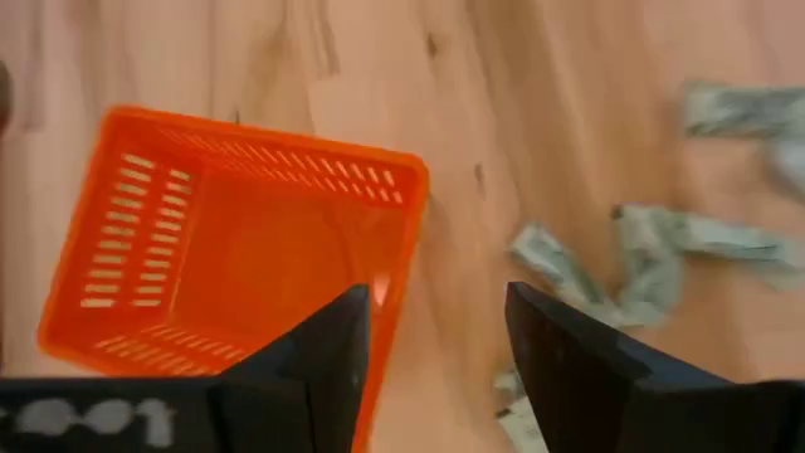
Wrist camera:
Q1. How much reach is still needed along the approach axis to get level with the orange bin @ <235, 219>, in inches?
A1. The orange bin @ <235, 219>: 4.7 inches.

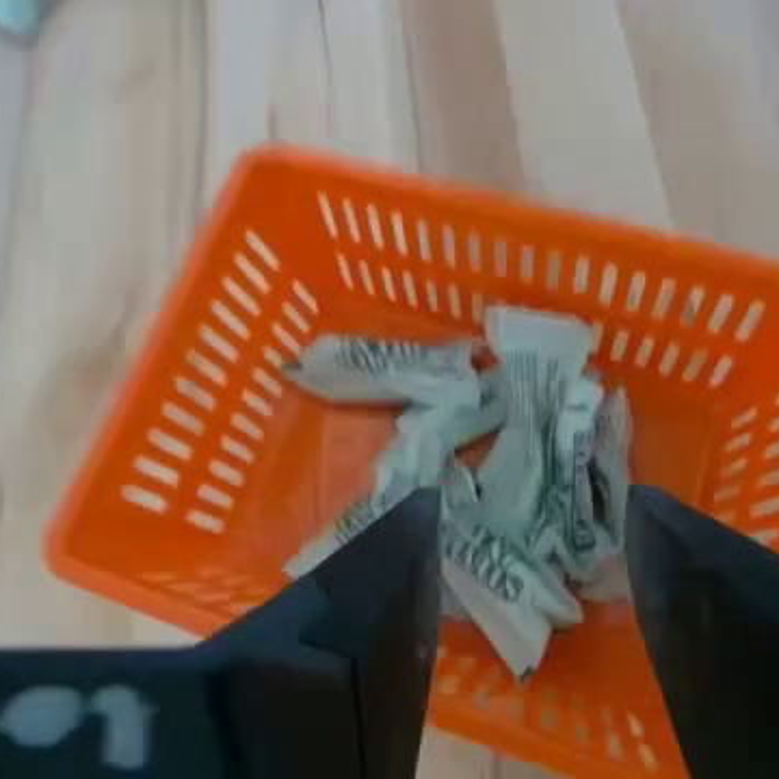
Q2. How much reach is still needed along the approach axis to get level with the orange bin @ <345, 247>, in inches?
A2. The orange bin @ <345, 247>: 4.1 inches.

